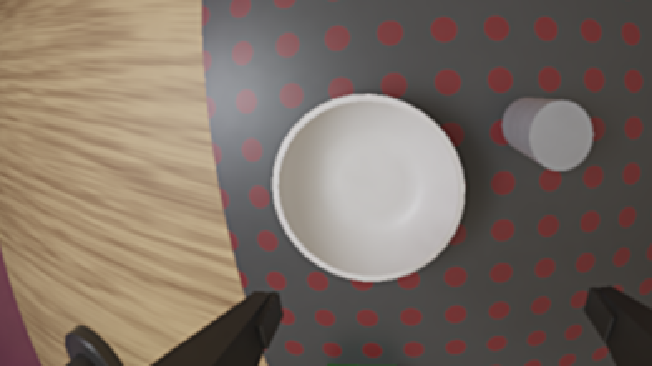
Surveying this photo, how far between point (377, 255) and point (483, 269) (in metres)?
0.07

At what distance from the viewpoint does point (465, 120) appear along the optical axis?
0.597 feet

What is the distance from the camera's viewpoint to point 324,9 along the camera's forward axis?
0.609 feet

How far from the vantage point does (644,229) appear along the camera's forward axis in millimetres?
167

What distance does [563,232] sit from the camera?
0.598 feet

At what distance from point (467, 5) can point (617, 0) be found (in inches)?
3.79

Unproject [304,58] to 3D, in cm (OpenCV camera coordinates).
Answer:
(-1.4, -7.0, 19.5)

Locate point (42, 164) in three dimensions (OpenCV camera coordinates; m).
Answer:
(-0.283, -0.015, 0.281)

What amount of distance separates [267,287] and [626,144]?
0.823 ft

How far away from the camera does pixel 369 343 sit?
0.23 meters

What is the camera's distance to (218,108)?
8.50 inches

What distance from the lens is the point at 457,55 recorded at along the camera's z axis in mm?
174

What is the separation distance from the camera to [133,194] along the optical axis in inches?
9.97

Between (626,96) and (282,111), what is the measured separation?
206 millimetres

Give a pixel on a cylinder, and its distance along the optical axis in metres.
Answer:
[548,131], 0.127 metres

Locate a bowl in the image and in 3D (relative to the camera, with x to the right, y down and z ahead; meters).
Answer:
[369, 187], at (0.024, 0.003, 0.201)
